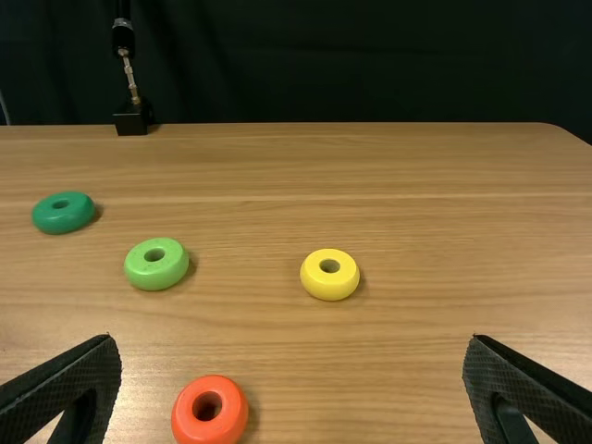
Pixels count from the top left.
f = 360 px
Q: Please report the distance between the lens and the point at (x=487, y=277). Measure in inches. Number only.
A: 12.4
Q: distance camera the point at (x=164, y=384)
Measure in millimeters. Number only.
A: 236
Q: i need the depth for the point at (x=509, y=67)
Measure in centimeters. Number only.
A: 63.6
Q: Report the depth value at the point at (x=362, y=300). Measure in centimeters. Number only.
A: 29.5
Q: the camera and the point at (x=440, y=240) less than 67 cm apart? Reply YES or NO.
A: YES.
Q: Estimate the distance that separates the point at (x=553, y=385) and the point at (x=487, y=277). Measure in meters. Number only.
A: 0.280
